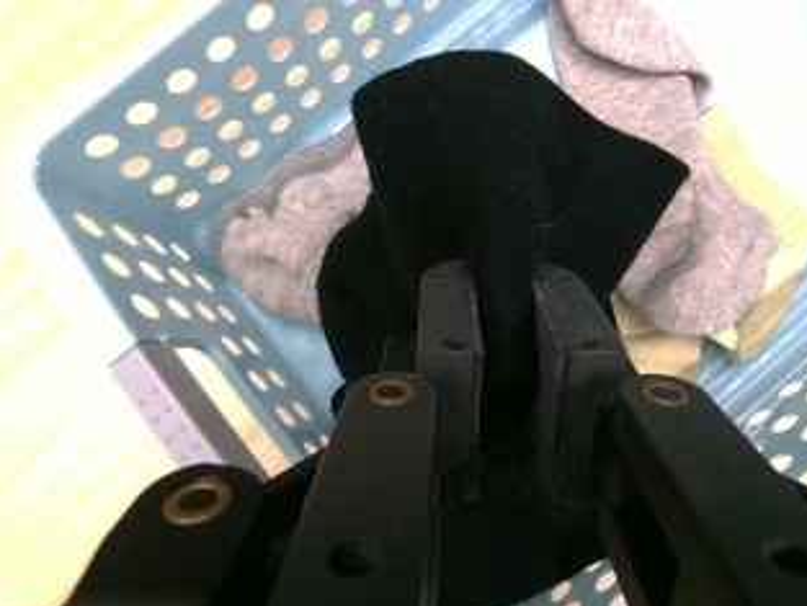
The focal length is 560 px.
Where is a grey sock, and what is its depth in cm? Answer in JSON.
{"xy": [279, 225], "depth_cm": 20.6}
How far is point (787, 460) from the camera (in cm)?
16.0
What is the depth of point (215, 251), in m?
0.220
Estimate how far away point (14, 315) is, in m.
0.232
